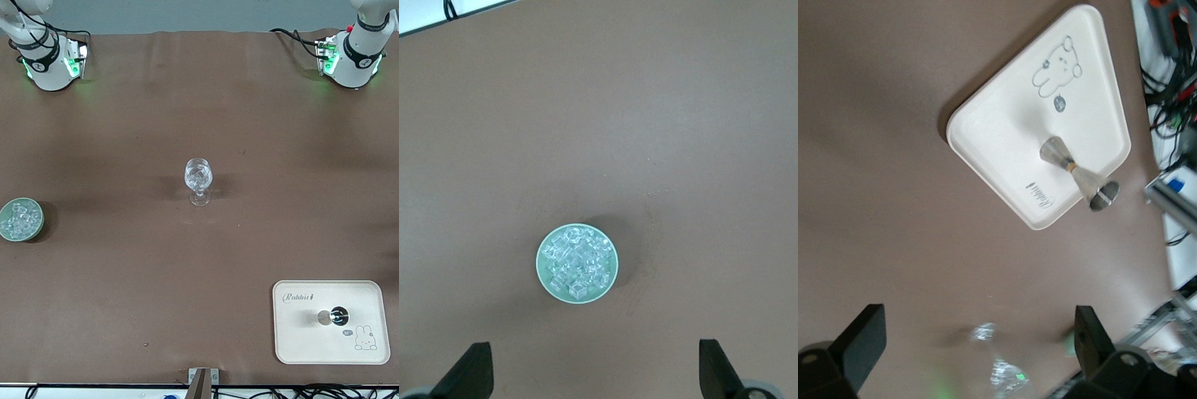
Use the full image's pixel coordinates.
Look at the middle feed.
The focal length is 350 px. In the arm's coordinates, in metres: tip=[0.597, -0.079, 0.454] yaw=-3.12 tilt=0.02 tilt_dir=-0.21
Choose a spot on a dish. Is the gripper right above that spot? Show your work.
Dish: at (578, 263)
Going straight down, the gripper lands at: (616, 224)
Error right in the image ≈ -0.062 m
Error up in the image ≈ -0.060 m
Image right, in the arm's axes = (cos(yaw), sin(yaw)) = (cos(-3.12), sin(-3.12)) = (-1.000, -0.022)
Image up, in the arm's axes = (-sin(yaw), cos(yaw)) = (0.022, -1.000)
Move = error right * image right + error up * image up = -0.062 * (-1.000, -0.022) + (-0.060) * (0.022, -1.000) = (0.061, 0.061) m
New position = tip + move = (0.597, -0.079) + (0.061, 0.061) = (0.658, -0.018) m
Distance to move = sqrt(0.061^2 + 0.061^2) = 0.086 m
Lined up (within 0.02 m)? 0.086 >= 0.02, so no
